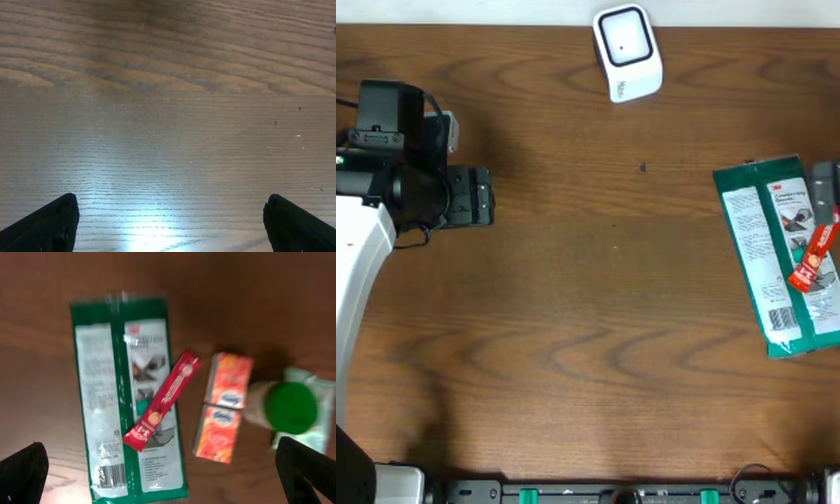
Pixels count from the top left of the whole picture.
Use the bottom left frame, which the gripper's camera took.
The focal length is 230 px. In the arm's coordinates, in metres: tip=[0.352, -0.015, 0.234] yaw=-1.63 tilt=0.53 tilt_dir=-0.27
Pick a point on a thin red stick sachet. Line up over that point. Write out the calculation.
Thin red stick sachet: pixel (162, 400)
Spot straight below the gripper: (137, 415)
Offset right in the image ~ 0.034 m
Offset up in the image ~ 0.021 m
Image right, in the arm's axes = (cos(yaw), sin(yaw)) = (cos(-1.63), sin(-1.63)) = (-0.059, -0.998)
Image up, in the arm's axes = (-sin(yaw), cos(yaw)) = (0.998, -0.059)
Move = offset right * image right + offset up * image up = 0.034 * (-0.059, -0.998) + 0.021 * (0.998, -0.059) = (0.019, -0.035) m
New position = tip + move = (0.352, -0.015) + (0.019, -0.035) = (0.371, -0.050) m
Distance to move = sqrt(0.019**2 + (-0.035)**2) = 0.040 m
Already lined up (within 0.02 m)? 0.040 >= 0.02, so no
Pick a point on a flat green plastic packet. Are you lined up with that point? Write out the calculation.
Flat green plastic packet: pixel (118, 363)
Spot straight below the gripper: (137, 415)
Offset right in the image ~ -0.028 m
Offset up in the image ~ 0.073 m
Image right, in the arm's axes = (cos(yaw), sin(yaw)) = (cos(-1.63), sin(-1.63)) = (-0.059, -0.998)
Image up, in the arm's axes = (-sin(yaw), cos(yaw)) = (0.998, -0.059)
Move = offset right * image right + offset up * image up = -0.028 * (-0.059, -0.998) + 0.073 * (0.998, -0.059) = (0.075, 0.024) m
New position = tip + move = (0.352, -0.015) + (0.075, 0.024) = (0.427, 0.009) m
Distance to move = sqrt(0.075**2 + 0.024**2) = 0.079 m
Lined up (within 0.02 m)? 0.079 >= 0.02, so no
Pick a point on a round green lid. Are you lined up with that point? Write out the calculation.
Round green lid: pixel (288, 407)
Spot straight below the gripper: (137, 415)
Offset right in the image ~ 0.181 m
Offset up in the image ~ 0.014 m
Image right, in the arm's axes = (cos(yaw), sin(yaw)) = (cos(-1.63), sin(-1.63)) = (-0.059, -0.998)
Image up, in the arm's axes = (-sin(yaw), cos(yaw)) = (0.998, -0.059)
Move = offset right * image right + offset up * image up = 0.181 * (-0.059, -0.998) + 0.014 * (0.998, -0.059) = (0.003, -0.181) m
New position = tip + move = (0.352, -0.015) + (0.003, -0.181) = (0.355, -0.196) m
Distance to move = sqrt(0.003**2 + (-0.181)**2) = 0.181 m
Lined up (within 0.02 m)? 0.181 >= 0.02, so no
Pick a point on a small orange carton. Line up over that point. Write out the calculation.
Small orange carton: pixel (218, 435)
Spot straight below the gripper: (137, 415)
Offset right in the image ~ 0.112 m
Offset up in the image ~ -0.026 m
Image right, in the arm's axes = (cos(yaw), sin(yaw)) = (cos(-1.63), sin(-1.63)) = (-0.059, -0.998)
Image up, in the arm's axes = (-sin(yaw), cos(yaw)) = (0.998, -0.059)
Move = offset right * image right + offset up * image up = 0.112 * (-0.059, -0.998) + (-0.026) * (0.998, -0.059) = (-0.033, -0.110) m
New position = tip + move = (0.352, -0.015) + (-0.033, -0.110) = (0.319, -0.125) m
Distance to move = sqrt((-0.033)**2 + (-0.110)**2) = 0.115 m
Already lined up (within 0.02 m)? 0.115 >= 0.02, so no
